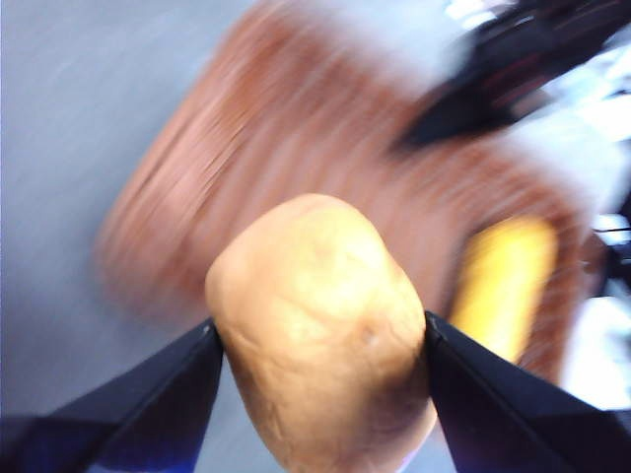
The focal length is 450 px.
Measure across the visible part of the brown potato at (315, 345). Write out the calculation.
Actual size ≈ 5.2 cm
Edge pixels: (234, 376), (422, 307)
Apparent size = sqrt((422 - 234)^2 + (376 - 307)^2) = 200 px
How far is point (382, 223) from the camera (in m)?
0.366
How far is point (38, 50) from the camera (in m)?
0.467
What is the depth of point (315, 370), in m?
0.105
